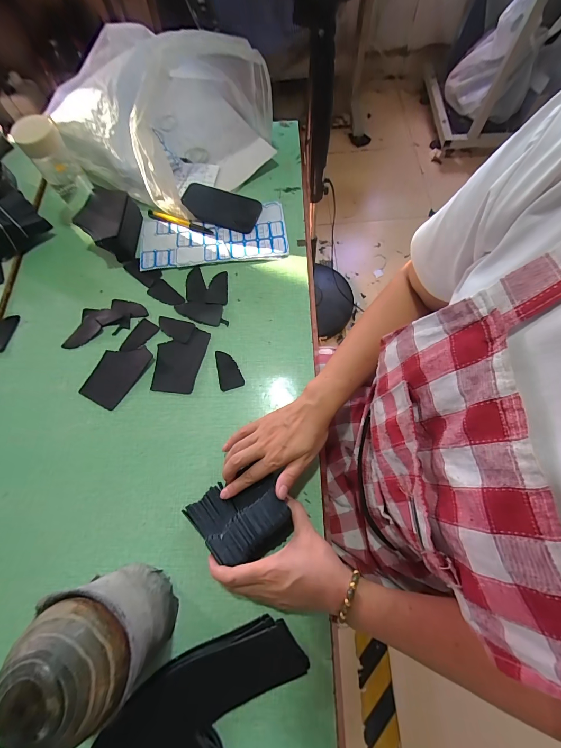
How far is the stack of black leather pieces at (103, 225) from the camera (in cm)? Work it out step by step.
Edge pixels: (75, 215), (135, 258)
True size across the view ≈ 12.7 cm
Apparent size = √((135 - 75)² + (258 - 215)²) = 74 px
Focal length ≈ 310 px
Distance = focal length × true size / apparent size = 310 × 12.7 / 74 = 53.2 cm
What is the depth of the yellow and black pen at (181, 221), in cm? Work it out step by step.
Edge pixels: (147, 212), (215, 233)
True size across the view ≈ 13.0 cm
Apparent size = √((215 - 147)² + (233 - 212)²) = 71 px
Distance = focal length × true size / apparent size = 310 × 13.0 / 71 = 56.8 cm
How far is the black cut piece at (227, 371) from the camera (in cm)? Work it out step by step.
Edge pixels: (219, 351), (231, 390)
True size across the view ≈ 6.3 cm
Apparent size = √((231 - 219)² + (390 - 351)²) = 41 px
Distance = focal length × true size / apparent size = 310 × 6.3 / 41 = 47.6 cm
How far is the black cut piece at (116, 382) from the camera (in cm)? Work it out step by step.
Edge pixels: (144, 346), (98, 405)
True size across the view ≈ 11.4 cm
Apparent size = √((144 - 98)² + (405 - 346)²) = 75 px
Distance = focal length × true size / apparent size = 310 × 11.4 / 75 = 47.1 cm
